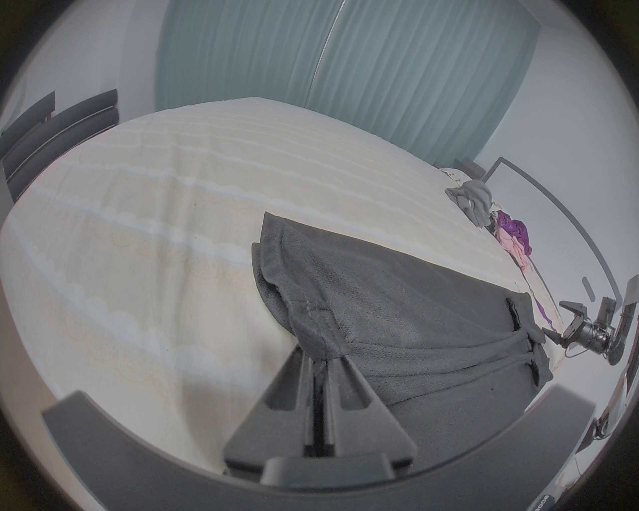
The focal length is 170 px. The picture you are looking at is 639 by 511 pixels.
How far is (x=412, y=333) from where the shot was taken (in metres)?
0.12

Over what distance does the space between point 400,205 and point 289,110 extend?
2.534 ft

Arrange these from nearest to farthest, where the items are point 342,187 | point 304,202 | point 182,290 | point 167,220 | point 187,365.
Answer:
point 187,365, point 182,290, point 167,220, point 304,202, point 342,187

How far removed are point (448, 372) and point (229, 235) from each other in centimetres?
21.2

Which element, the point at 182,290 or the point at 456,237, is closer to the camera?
the point at 182,290

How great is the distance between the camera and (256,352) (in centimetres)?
8.5

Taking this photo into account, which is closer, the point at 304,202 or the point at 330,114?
the point at 304,202

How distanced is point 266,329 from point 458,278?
23.6cm

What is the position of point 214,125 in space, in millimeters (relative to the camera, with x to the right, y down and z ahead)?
(-227, -283, 281)

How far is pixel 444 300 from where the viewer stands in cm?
15.4

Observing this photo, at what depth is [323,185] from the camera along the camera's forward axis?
0.23 m

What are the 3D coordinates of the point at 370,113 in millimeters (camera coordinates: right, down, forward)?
(425, -1168, 1137)

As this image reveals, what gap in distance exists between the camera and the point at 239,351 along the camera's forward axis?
0.271 feet

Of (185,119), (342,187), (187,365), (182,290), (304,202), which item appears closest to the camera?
(187,365)

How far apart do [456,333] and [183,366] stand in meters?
0.21

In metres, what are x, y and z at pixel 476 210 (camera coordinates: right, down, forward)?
(0.521, -0.152, 0.440)

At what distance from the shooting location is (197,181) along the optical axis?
15.4 cm

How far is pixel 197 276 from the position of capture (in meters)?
0.10

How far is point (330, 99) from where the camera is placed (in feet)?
3.55

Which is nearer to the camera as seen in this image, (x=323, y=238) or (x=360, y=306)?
(x=360, y=306)

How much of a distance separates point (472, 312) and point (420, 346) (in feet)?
0.38

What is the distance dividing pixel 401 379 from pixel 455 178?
4.952ft

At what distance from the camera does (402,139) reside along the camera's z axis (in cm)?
126.5
